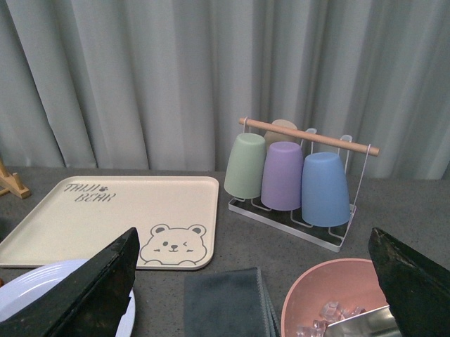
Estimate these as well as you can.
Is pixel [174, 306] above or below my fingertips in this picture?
below
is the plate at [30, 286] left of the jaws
yes
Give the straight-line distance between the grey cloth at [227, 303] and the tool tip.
13 in
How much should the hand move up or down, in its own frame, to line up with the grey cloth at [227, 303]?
down: 11 in
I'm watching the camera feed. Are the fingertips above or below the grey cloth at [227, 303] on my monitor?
above
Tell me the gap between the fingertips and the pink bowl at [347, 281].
12 in
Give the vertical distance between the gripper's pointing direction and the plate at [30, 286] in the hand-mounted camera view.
down: 11 in
